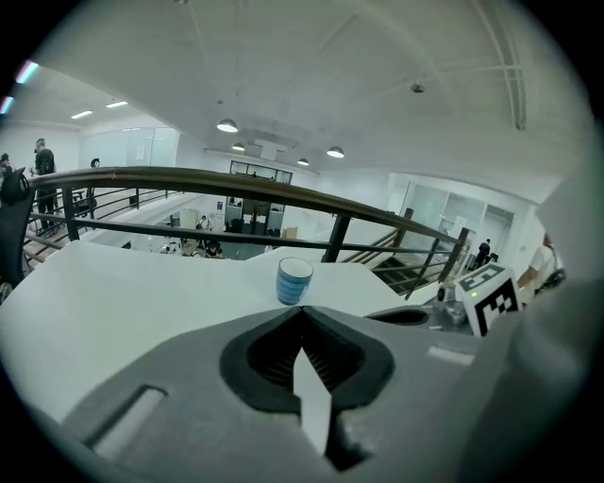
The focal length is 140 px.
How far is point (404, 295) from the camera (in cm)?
152.3
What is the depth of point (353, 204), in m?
0.609
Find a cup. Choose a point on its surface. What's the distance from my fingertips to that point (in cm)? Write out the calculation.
Where the fingertips would meet: at (311, 305), depth ≈ 11.0 cm
Cup: at (293, 281), depth ≈ 28.3 cm
Forward = object depth − fingertip depth = 28.3 − 11.0 = 17.3 cm
Right of the fingertips ≈ -2.6 cm
Down from the fingertips ≈ 3.1 cm
Distance = √(forward² + right² + down²) = √(17.3² + (-2.6)² + 3.1²) = 17.8 cm
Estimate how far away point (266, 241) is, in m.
0.552
